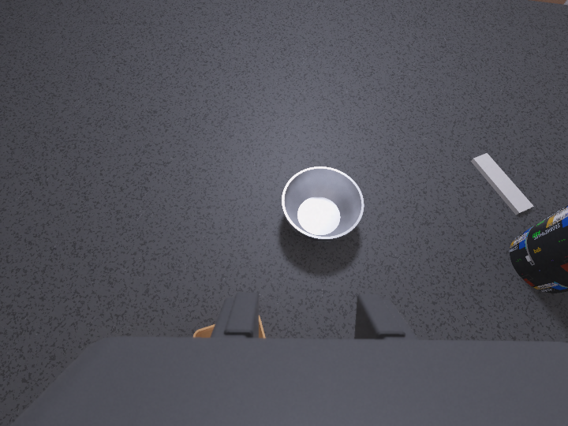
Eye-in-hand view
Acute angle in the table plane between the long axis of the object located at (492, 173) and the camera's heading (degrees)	26
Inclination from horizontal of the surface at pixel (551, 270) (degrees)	88
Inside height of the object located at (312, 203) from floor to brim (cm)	3.8
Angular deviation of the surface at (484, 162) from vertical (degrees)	90
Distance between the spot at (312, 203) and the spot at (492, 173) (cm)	24.4
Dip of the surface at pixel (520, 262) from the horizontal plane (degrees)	87
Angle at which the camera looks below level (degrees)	64
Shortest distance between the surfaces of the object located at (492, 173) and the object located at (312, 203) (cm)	18.7
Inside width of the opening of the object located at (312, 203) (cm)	8.7
